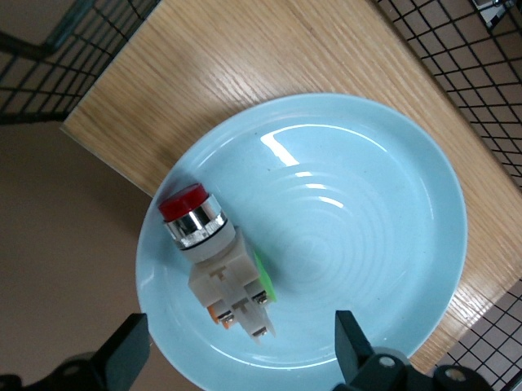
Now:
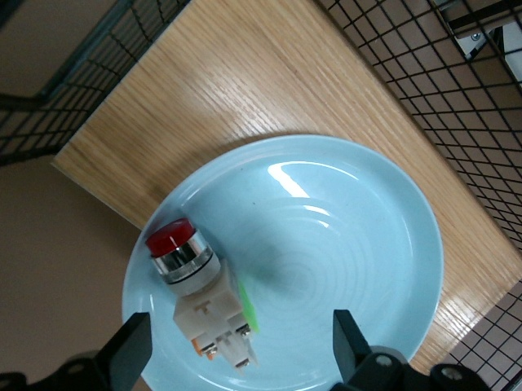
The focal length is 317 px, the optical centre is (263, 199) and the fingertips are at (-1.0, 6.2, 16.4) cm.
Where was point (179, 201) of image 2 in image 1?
[191, 167]
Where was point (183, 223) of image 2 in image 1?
[196, 187]
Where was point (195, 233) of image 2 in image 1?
[208, 197]
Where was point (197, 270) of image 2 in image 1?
[212, 234]
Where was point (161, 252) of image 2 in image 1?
[174, 217]
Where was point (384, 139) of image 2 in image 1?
[404, 102]
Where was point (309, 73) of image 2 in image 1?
[325, 31]
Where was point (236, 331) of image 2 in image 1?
[252, 298]
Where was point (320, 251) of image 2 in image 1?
[336, 221]
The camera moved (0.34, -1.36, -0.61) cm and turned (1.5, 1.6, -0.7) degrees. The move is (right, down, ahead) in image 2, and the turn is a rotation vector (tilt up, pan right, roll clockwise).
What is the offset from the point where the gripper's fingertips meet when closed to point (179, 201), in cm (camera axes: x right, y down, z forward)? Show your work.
Same point in image 1: (191, 167)
Lens distortion: small
Without the rotation = (191, 167) rotated by (-1.5, -1.6, 0.7) degrees = (182, 174)
Disparity in y = 174 - 201 = -27 px
Pixels from centre = 174 - 199 = -25 px
Depth = (focal length * move down - pixels from centre * move ahead) / disparity = (317 * (-1.36) - (-25) * (-0.61)) / (-27) = (-431.12 - 15.25) / (-27) = -446.37 / (-27) = 16.5 cm
Right of the camera = (x - centre x) * depth / focal length = (179 - 263) * 16.5 / 317 = -4.4 cm
Down from the camera = (y - centre y) * depth / focal length = (201 - 199) * 16.5 / 317 = 0.1 cm
Offset = (right, down, depth) - fingertips = (-4.4, 0.1, 16.5) - (-1.0, 6.2, 16.4) = (-3.4, -6.1, 0.1) cm
Between the fingers? no
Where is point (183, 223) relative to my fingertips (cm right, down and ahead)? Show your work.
Same point in image 1: (196, 187)
Lens distortion: small
Without the rotation = (196, 187) rotated by (-1.5, -1.6, 0.7) degrees = (187, 194)
Disparity in y = 194 - 223 = -29 px
Pixels from centre = 194 - 199 = -5 px
Depth = (focal length * move down - pixels from centre * move ahead) / disparity = (317 * (-1.36) - (-5) * (-0.61)) / (-29) = (-431.12 - 3.05) / (-29) = -434.17 / (-29) = 15.0 cm
Right of the camera = (x - centre x) * depth / focal length = (183 - 263) * 15.0 / 317 = -3.8 cm
Down from the camera = (y - centre y) * depth / focal length = (223 - 199) * 15.0 / 317 = 1.1 cm
Offset = (right, down, depth) - fingertips = (-3.8, 1.1, 15.0) - (-1.0, 6.2, 16.4) = (-2.8, -5.1, -1.4) cm
Between the fingers? no
